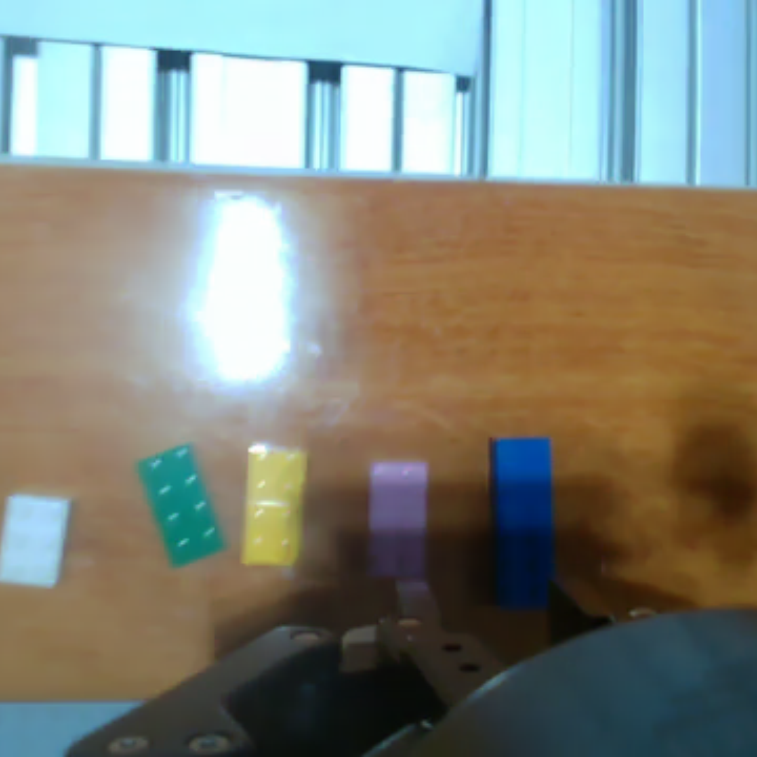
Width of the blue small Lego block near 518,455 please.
About 1.7 cm
